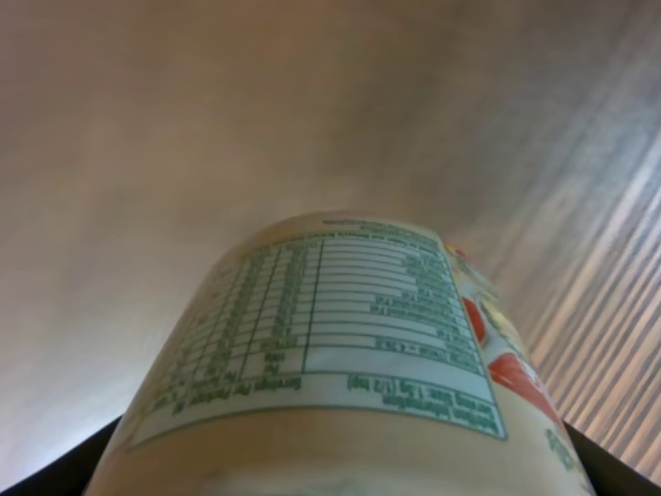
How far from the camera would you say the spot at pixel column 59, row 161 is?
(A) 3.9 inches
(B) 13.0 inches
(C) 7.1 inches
C
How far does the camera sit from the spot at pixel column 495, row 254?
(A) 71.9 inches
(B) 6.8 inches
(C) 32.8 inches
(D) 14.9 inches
B
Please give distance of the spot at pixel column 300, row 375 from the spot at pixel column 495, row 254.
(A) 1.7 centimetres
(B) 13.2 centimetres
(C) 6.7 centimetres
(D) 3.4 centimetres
B
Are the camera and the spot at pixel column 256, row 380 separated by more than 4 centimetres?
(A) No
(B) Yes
B
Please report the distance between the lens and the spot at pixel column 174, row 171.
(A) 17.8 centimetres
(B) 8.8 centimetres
A
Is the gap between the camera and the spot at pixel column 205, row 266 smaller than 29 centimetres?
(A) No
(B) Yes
B
